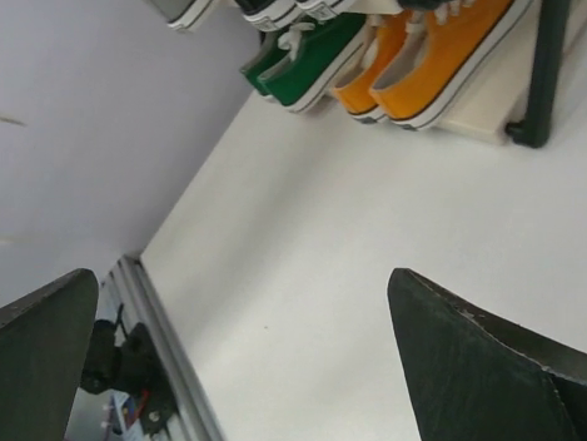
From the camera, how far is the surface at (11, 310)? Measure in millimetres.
Close to 100 millimetres.
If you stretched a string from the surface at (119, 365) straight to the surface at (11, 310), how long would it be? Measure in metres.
Roughly 0.666 metres in a straight line.
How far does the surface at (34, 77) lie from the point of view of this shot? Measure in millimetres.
Looks like 754 millimetres.
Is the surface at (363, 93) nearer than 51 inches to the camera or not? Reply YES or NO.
YES
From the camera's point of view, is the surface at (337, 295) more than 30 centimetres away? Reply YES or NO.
YES
